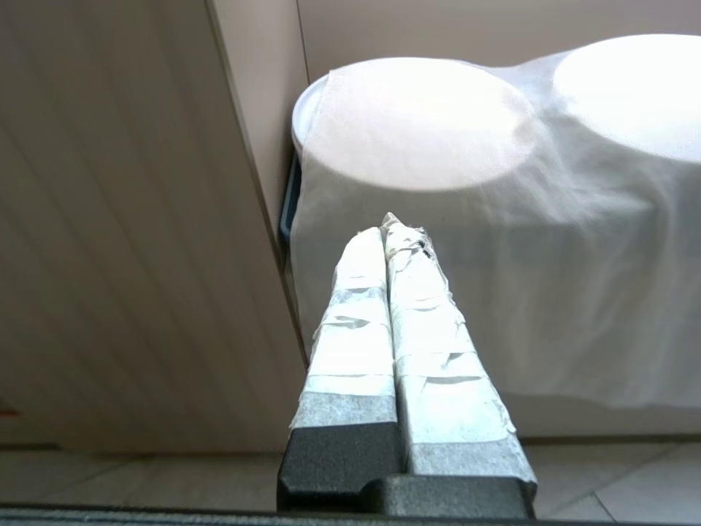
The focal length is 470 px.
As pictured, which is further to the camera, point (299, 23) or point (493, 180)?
point (299, 23)

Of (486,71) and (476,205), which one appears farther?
(486,71)

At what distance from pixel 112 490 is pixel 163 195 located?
0.58 metres

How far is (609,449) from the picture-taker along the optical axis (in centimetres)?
69.9

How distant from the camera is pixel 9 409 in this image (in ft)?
2.42

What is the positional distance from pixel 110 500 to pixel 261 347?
44.2 cm

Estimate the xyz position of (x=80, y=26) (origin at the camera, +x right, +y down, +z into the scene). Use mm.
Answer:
(-159, -139, 272)

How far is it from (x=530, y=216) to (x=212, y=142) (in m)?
0.26

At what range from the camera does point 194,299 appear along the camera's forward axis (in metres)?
0.45

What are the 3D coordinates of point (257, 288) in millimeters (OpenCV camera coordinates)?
(-88, 24, 439)

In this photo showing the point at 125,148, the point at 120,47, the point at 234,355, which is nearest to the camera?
the point at 120,47

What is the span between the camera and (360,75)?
0.51 meters

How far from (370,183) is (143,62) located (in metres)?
0.19

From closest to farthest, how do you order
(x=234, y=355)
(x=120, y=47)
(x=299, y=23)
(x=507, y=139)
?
(x=120, y=47) → (x=507, y=139) → (x=234, y=355) → (x=299, y=23)

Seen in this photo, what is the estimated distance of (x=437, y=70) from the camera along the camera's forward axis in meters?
0.52

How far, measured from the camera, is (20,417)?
26.79 inches

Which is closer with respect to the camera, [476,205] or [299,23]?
[476,205]

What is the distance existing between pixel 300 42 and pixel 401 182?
0.31 m

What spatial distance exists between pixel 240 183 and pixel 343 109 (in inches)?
6.46

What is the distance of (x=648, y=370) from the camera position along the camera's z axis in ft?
1.70

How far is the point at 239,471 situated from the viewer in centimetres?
71.5

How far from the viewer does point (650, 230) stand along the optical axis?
0.40 metres

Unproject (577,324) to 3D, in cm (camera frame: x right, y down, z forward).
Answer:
(23.0, 6.2, 47.6)
